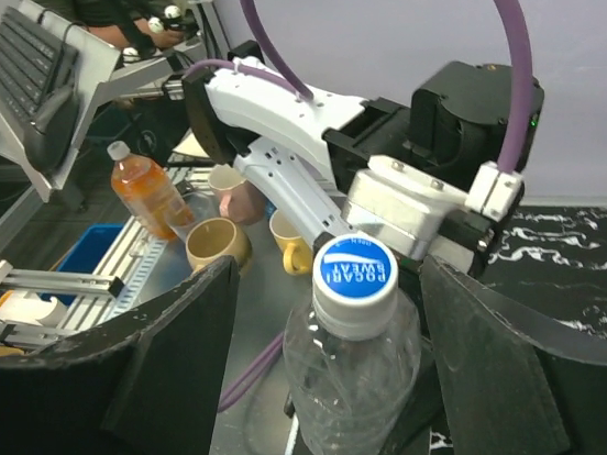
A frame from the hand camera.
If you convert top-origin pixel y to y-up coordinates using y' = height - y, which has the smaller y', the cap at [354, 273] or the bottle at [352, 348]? The bottle.
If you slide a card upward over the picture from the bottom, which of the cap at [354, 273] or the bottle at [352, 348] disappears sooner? The bottle.
